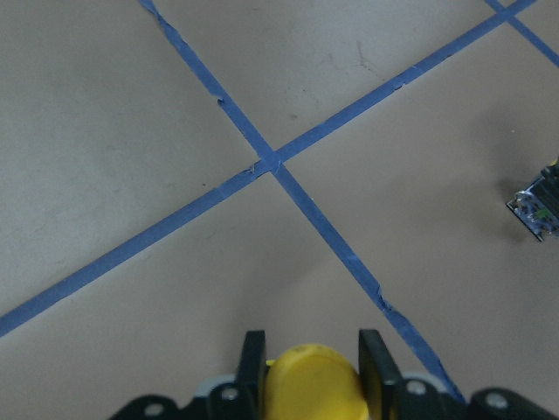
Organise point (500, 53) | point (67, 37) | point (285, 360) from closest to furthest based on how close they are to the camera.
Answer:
point (285, 360)
point (67, 37)
point (500, 53)

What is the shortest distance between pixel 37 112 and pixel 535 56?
14.60 inches

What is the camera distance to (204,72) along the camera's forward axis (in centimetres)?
29.0

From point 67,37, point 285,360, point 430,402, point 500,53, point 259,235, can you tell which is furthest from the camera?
point 500,53

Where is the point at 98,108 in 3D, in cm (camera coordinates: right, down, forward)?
(-12.6, -6.7, 27.3)

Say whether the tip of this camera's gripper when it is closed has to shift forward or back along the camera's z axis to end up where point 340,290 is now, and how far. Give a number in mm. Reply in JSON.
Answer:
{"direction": "forward", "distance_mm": 80}

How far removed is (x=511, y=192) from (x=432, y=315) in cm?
10.3

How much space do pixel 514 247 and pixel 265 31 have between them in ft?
0.76

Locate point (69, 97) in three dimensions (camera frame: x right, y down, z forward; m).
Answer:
(-0.147, -0.075, 0.275)

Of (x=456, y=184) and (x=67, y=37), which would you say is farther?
(x=67, y=37)

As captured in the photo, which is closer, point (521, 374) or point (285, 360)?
point (285, 360)

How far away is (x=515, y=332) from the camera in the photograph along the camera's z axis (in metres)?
0.24

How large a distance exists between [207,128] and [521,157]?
219 mm

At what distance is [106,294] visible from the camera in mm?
230

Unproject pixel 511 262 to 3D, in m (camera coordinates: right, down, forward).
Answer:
(0.142, 0.035, 0.253)

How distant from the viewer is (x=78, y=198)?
0.25 meters

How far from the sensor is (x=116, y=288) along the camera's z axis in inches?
9.10

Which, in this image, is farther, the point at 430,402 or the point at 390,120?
the point at 390,120

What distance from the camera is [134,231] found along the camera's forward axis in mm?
244

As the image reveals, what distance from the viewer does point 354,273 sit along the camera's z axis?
244 millimetres

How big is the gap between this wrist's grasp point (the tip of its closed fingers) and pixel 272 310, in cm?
7.5

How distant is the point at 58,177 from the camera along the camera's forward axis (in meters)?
0.25

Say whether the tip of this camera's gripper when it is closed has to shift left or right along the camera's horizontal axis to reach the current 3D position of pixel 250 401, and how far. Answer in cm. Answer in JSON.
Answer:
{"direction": "left", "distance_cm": 2.0}

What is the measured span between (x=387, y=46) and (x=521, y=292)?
19.8 centimetres

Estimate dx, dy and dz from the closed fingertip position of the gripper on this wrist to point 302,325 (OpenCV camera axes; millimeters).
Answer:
(-1, 8, 71)

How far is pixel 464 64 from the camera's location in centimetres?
30.9

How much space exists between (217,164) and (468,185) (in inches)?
6.62
